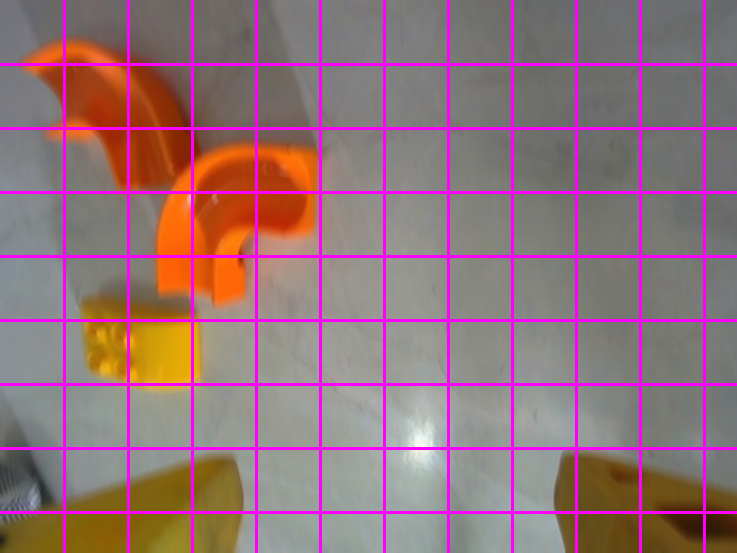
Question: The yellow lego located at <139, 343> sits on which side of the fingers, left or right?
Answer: left

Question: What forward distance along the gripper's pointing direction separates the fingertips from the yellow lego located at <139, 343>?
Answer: 11.4 centimetres

